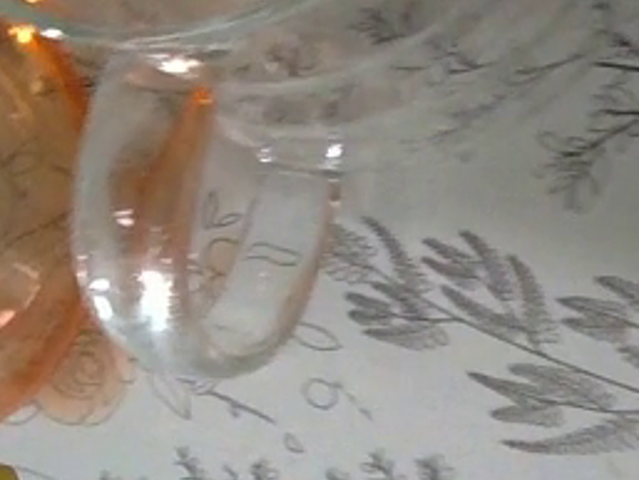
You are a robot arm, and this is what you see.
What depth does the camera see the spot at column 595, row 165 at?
I'd estimate 173 millimeters.

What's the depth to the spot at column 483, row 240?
180 millimeters or so.

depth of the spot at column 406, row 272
It's roughly 186 millimeters from the lens.

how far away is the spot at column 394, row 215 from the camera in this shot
Somewhere near 185 millimeters.

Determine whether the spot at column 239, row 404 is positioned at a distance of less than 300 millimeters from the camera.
Yes

